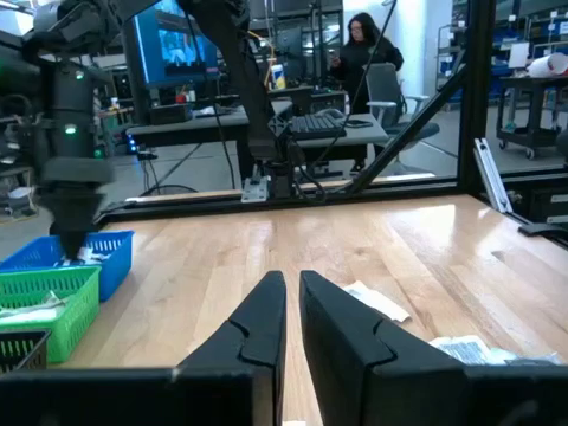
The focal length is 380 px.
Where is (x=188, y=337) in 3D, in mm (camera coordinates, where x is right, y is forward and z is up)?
(-98, 386, -129)

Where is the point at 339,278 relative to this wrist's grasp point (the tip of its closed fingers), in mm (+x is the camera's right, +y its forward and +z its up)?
(67, 378, -62)

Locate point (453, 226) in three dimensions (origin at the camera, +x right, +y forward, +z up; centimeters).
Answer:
(26.4, 62.0, -2.1)

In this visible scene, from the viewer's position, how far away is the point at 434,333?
373 millimetres

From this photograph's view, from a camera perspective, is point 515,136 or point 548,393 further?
point 515,136

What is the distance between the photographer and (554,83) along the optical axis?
140.50 inches

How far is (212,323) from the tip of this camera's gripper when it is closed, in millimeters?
325

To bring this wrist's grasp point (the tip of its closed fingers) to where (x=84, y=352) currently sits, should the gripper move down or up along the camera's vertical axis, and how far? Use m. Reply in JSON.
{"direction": "down", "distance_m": 0.122}

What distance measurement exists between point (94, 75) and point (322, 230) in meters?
0.405

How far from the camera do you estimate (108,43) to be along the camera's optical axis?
409 mm

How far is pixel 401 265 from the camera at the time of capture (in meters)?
0.509

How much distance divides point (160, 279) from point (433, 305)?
1.121ft

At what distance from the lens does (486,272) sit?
18.86 inches

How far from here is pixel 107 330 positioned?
0.404 metres

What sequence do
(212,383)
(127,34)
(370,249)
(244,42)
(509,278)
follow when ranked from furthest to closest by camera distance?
(127,34) → (244,42) → (370,249) → (509,278) → (212,383)

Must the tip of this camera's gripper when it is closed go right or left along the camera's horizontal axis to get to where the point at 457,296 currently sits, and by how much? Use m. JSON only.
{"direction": "right", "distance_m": 0.187}

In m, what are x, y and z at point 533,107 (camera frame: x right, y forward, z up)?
(2.248, 3.644, 0.959)

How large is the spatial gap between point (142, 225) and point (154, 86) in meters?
0.562

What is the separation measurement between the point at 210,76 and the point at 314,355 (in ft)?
4.896

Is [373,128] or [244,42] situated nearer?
[244,42]

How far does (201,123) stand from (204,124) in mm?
12

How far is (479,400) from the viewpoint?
1.42 inches

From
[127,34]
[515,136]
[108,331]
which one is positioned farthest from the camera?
[515,136]

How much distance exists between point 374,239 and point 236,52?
367 mm

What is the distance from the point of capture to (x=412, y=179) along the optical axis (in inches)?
33.12

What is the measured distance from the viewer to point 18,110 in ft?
1.139

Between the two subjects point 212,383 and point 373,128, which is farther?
point 373,128
